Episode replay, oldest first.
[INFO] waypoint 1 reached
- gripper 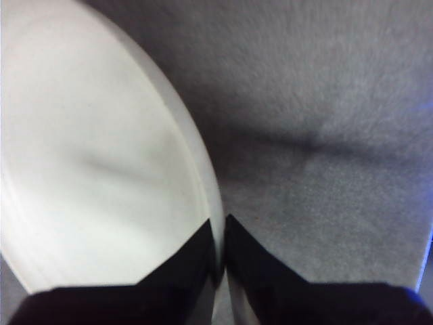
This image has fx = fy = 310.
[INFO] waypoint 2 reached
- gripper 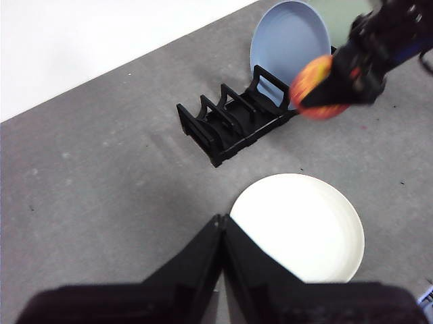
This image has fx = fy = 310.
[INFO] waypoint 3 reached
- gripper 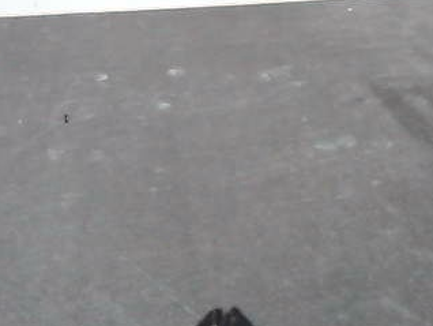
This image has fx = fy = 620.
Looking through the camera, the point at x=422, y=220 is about 36.4 centimetres away.
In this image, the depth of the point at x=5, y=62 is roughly 59.5 centimetres.
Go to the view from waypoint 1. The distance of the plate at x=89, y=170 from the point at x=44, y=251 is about 8.3 centimetres.
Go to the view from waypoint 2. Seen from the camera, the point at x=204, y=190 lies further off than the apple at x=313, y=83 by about 17.3 centimetres.
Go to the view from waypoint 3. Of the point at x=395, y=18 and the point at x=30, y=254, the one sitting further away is the point at x=395, y=18.
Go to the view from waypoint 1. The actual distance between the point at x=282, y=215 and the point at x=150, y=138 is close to 11.2 centimetres.
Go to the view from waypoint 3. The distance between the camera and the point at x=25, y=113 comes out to 49.6 centimetres.
